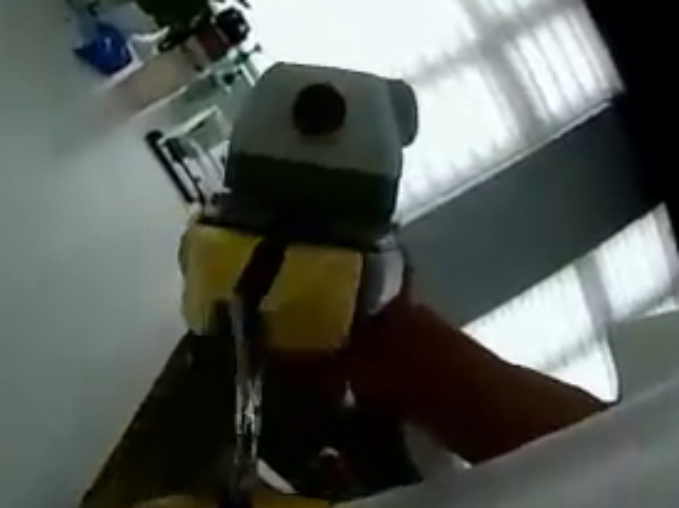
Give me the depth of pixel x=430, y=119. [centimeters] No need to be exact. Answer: 246 cm
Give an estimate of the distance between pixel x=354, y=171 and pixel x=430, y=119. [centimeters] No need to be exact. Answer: 236 cm
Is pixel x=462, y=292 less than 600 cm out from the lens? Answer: Yes
